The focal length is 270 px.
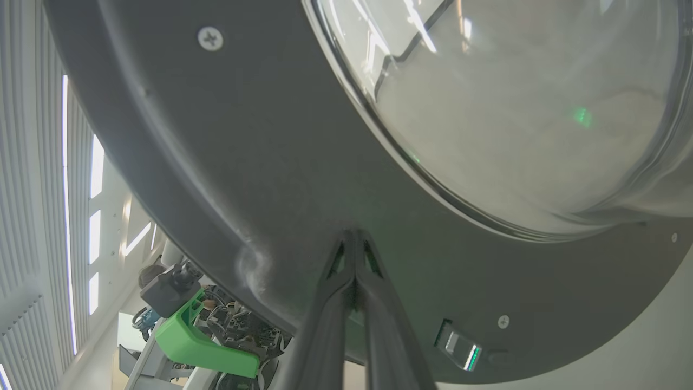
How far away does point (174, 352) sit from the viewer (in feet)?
0.639
